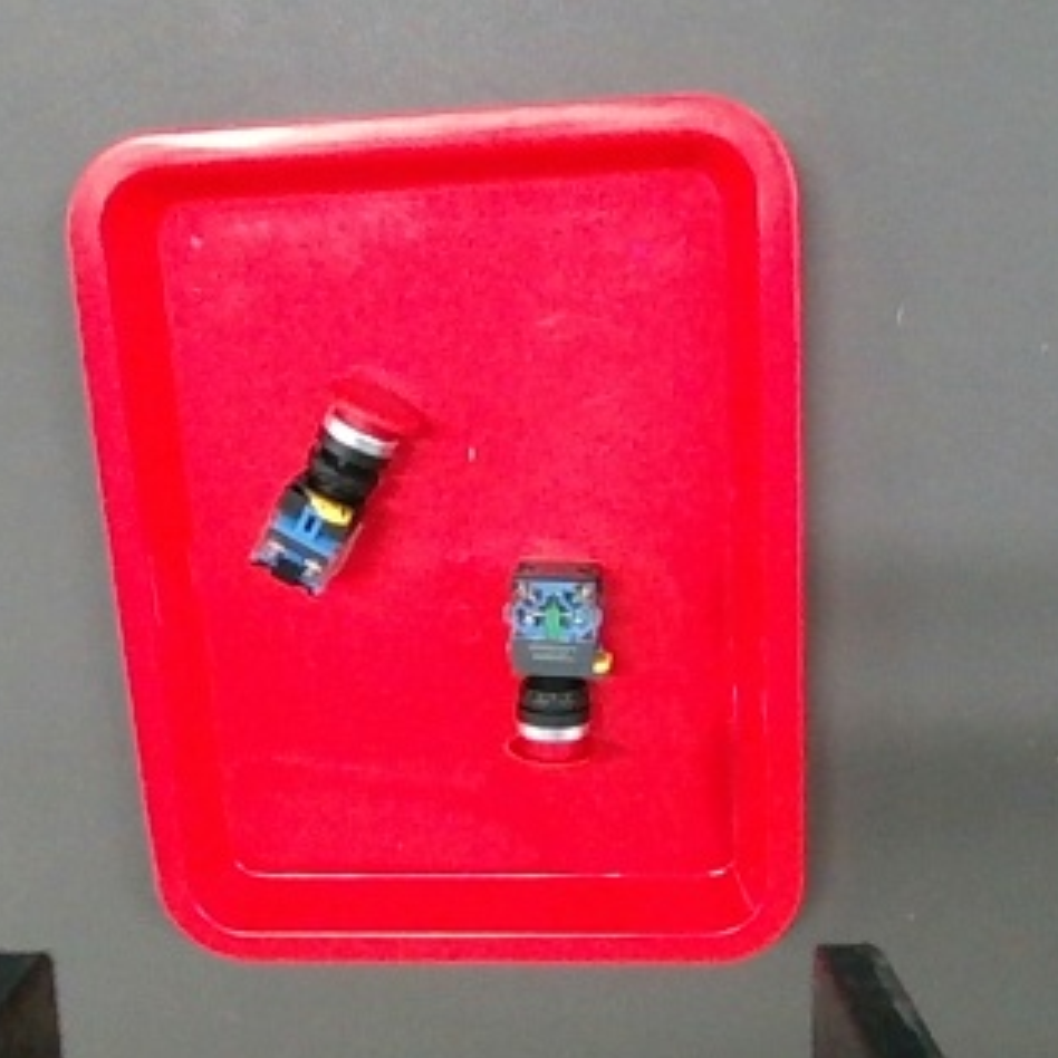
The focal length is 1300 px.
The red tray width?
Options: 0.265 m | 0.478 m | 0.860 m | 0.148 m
0.265 m
